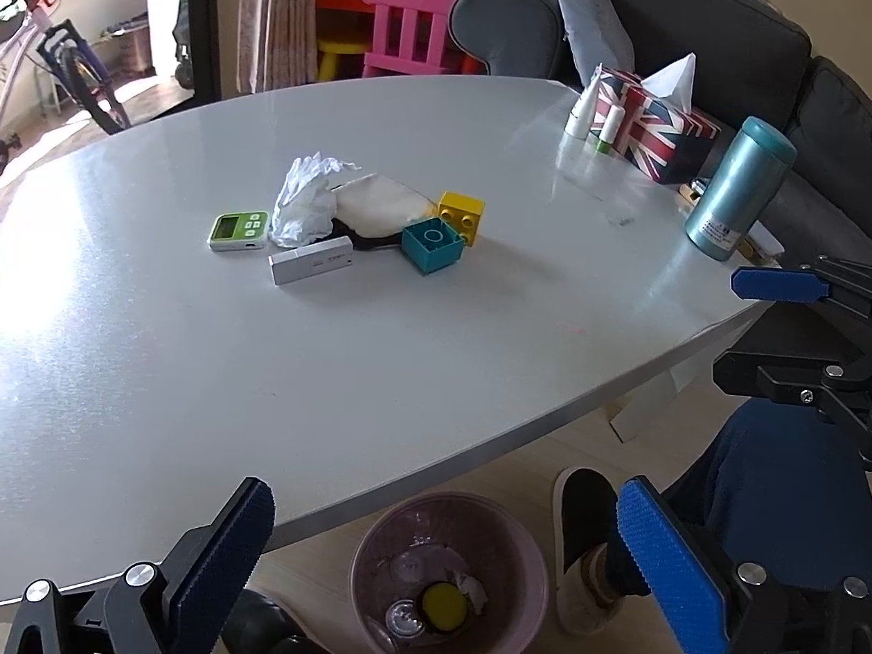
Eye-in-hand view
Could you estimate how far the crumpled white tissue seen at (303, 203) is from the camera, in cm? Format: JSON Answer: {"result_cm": 26.0}
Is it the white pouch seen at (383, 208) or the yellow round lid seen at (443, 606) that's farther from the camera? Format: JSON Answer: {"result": "yellow round lid"}
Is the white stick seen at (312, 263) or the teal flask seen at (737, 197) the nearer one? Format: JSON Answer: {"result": "white stick"}
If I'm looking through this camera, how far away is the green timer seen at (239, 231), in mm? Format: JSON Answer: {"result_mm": 280}
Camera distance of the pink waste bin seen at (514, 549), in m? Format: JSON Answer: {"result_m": 0.467}
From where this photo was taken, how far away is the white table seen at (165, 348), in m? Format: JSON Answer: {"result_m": 0.225}
